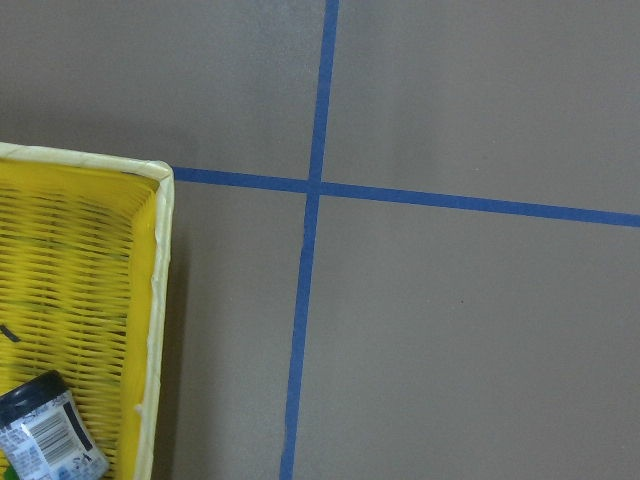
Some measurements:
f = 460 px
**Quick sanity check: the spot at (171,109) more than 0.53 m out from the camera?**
nope

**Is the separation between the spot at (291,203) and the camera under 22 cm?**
nope

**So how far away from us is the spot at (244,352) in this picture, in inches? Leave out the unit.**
13.7

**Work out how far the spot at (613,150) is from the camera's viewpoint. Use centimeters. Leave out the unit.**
37.8

